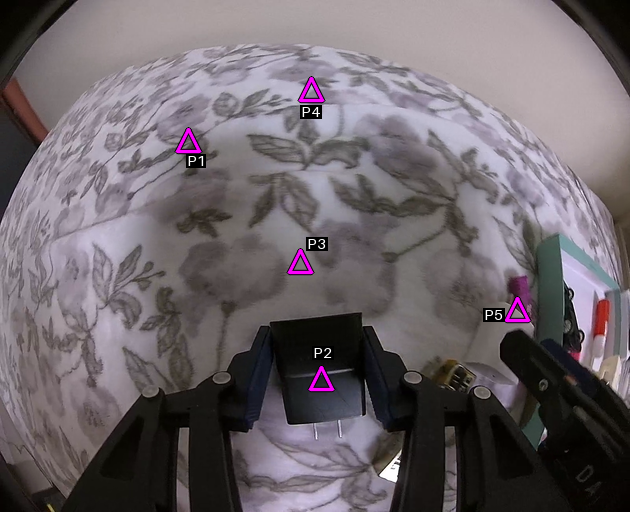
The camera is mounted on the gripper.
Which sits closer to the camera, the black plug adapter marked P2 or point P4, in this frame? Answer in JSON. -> {"result": "black plug adapter marked P2"}
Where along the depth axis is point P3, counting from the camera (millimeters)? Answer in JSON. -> {"result_mm": 141}
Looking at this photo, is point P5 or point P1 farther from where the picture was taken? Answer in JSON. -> {"result": "point P1"}
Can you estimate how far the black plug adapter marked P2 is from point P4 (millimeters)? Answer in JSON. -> {"result_mm": 241}
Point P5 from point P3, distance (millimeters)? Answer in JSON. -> {"result_mm": 163}
